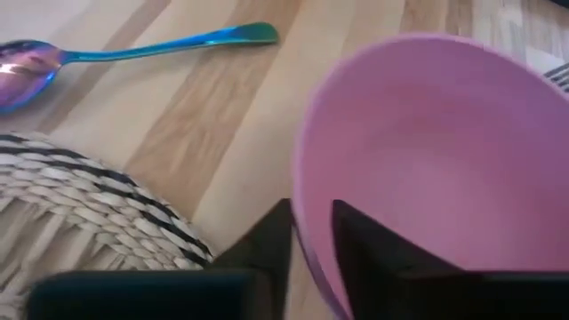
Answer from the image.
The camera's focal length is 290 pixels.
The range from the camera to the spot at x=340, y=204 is 10.0 centimeters.
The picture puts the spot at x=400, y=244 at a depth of 7.0 centimeters.
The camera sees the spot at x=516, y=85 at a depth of 13.8 centimeters.
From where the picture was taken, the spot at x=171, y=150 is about 17.0 centimeters away.
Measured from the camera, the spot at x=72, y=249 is 13.6 centimeters away.
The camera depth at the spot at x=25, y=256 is 13.1 centimeters.
